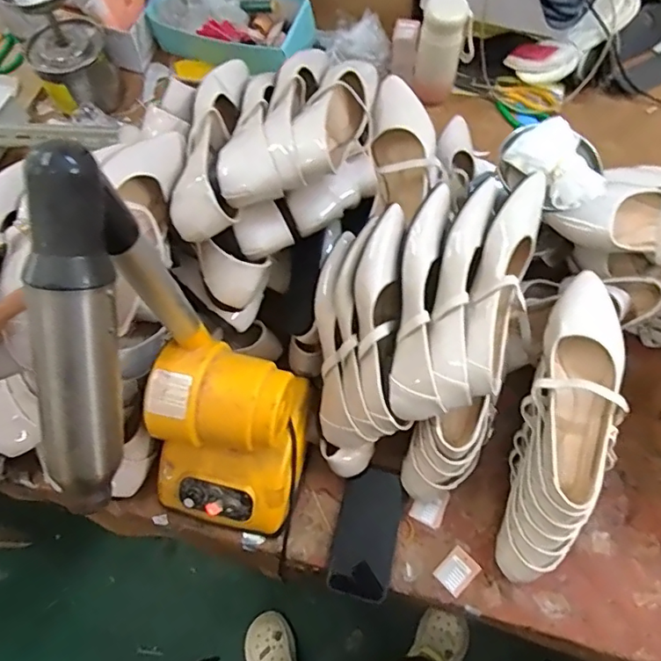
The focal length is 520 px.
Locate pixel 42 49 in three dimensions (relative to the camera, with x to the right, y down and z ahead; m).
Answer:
(-0.508, -0.495, 0.919)

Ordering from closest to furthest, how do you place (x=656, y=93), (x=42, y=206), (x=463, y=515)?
(x=42, y=206)
(x=463, y=515)
(x=656, y=93)

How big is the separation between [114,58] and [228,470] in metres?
0.85

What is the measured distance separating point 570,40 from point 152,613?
1.56m

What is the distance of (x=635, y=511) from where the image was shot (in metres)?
0.68

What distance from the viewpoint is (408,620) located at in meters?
1.24

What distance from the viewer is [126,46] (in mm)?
1011

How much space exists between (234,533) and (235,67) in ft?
1.98

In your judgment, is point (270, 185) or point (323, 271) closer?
point (270, 185)

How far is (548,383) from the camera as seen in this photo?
581 mm

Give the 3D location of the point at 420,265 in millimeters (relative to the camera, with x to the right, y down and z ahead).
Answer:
(99, -71, 570)

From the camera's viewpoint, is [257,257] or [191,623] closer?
[257,257]

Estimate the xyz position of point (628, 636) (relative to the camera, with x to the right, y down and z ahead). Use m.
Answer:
(0.362, 0.373, 0.634)

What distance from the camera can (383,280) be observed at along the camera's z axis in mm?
580

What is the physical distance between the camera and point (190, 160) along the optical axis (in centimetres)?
59.7

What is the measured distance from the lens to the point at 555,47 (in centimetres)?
95.5

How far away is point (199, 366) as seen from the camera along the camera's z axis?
1.909 feet

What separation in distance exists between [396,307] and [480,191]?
0.16 metres

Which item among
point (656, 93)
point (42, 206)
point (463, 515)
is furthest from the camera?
point (656, 93)

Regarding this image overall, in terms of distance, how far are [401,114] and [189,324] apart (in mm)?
414

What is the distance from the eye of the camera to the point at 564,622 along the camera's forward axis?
64.5cm

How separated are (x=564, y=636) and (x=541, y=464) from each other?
23.7 centimetres
